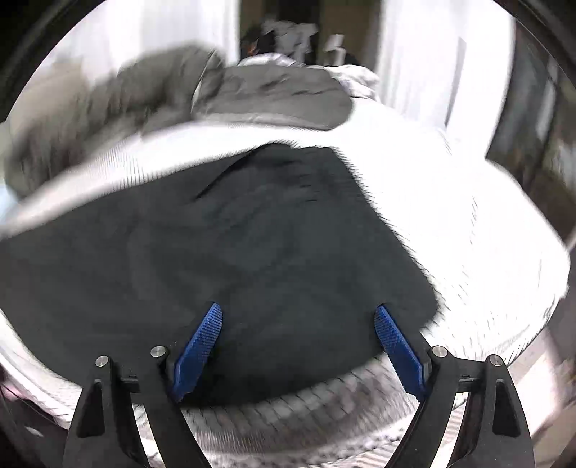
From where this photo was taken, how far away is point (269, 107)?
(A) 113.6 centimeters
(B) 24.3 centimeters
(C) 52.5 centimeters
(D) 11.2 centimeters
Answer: (C) 52.5 centimeters
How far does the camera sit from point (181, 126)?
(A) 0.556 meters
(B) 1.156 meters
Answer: (A) 0.556 meters
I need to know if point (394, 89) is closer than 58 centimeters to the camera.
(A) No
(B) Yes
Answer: (A) No
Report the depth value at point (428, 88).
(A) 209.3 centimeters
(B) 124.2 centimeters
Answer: (B) 124.2 centimeters
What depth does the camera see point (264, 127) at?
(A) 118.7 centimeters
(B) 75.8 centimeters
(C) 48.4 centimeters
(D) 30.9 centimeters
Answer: (C) 48.4 centimeters
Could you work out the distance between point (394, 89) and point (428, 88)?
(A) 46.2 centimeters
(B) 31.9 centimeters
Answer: (B) 31.9 centimeters
